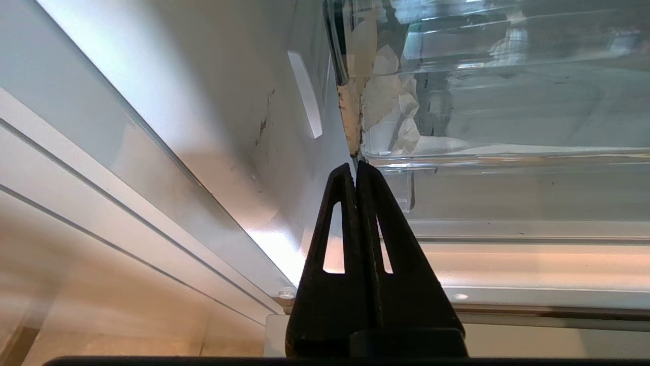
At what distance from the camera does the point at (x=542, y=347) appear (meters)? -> Seen from the camera, the point at (x=542, y=347) lies at a depth of 0.199 meters.
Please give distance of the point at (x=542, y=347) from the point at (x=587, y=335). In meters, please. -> A string stretched from the point at (x=542, y=347) to the point at (x=587, y=335) would measure 0.029 meters.
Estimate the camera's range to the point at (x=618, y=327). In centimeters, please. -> The distance from the camera to the point at (x=618, y=327) is 20.2 centimeters.
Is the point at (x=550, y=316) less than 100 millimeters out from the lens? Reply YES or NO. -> NO
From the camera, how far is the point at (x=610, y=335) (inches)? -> The point at (x=610, y=335) appears at a camera distance of 7.9 inches.
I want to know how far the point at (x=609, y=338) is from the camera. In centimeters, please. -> Seen from the camera, the point at (x=609, y=338) lies at a depth of 19.9 centimeters.
